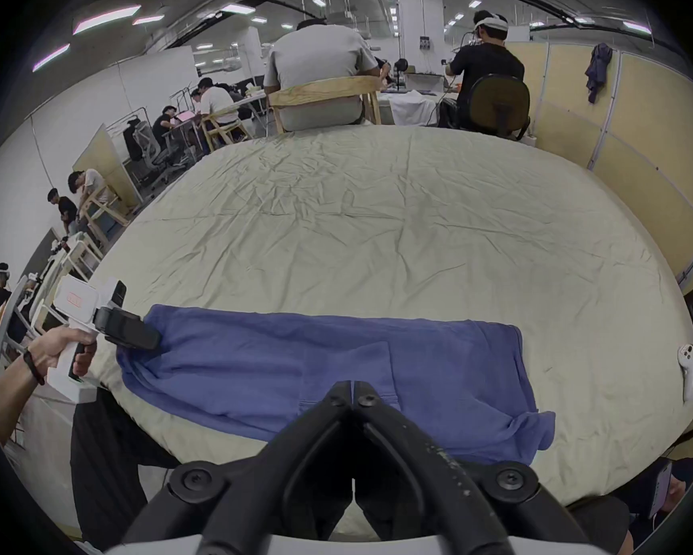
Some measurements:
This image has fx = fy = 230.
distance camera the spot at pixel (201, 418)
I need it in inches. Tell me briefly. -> Depth: 7.6 in.
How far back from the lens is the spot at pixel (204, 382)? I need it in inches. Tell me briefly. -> It's about 8.6 in away.
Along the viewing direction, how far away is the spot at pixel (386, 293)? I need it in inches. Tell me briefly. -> 11.3 in from the camera.
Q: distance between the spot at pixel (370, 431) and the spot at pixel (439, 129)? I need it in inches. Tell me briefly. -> They're about 41.1 in apart.
